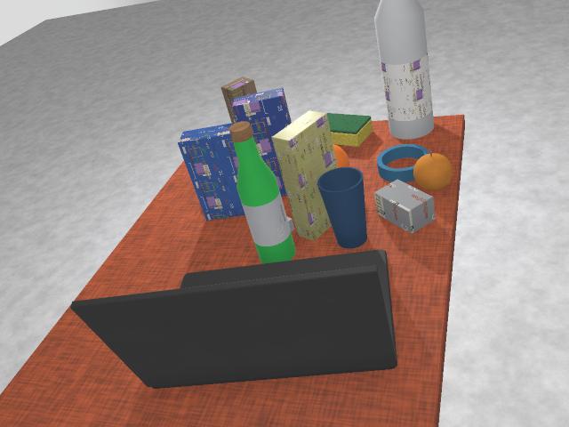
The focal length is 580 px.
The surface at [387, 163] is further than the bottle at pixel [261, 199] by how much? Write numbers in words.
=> two hundred thirty-nine millimetres
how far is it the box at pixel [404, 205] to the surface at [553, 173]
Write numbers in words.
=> one thousand three hundred eighty-four millimetres
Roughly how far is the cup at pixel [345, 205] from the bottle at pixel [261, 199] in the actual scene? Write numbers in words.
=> one hundred twenty-two millimetres
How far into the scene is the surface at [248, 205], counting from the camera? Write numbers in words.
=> eight hundred forty-five millimetres
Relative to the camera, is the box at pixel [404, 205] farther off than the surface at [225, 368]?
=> yes
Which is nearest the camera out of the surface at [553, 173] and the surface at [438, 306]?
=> the surface at [438, 306]
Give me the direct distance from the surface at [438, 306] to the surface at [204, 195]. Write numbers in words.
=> four hundred sixty-two millimetres
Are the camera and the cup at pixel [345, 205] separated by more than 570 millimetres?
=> yes
